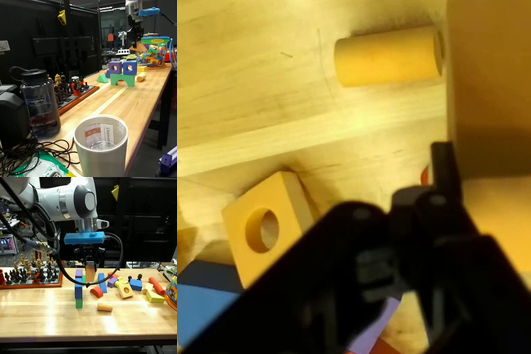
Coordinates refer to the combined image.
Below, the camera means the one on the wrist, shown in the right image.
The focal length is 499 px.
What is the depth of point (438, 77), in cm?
39.7
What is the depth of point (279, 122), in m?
0.429
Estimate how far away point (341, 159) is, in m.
0.434
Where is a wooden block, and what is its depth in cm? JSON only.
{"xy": [514, 83], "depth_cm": 14.6}
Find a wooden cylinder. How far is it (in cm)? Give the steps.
Position in the image: (388, 56)
Edges: (385, 32), (391, 84)
Span in the image = √((391 − 385)² + (84 − 32)²) = 52 px
Real span ≈ 3.8 cm
Distance from the camera = focal length × real span ÷ span in the image = 499 × 3.8 ÷ 52 = 36.5 cm
